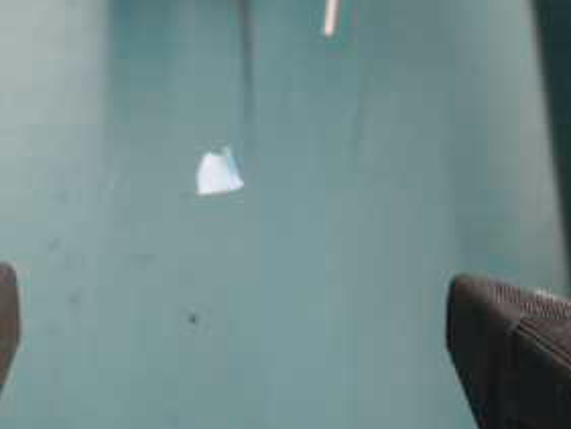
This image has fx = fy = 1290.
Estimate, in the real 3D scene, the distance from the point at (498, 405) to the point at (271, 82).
14.8 centimeters
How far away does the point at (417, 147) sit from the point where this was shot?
28.5 centimeters
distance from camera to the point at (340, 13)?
30.6 centimeters
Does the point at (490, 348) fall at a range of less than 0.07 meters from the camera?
no
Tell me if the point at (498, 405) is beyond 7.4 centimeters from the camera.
yes
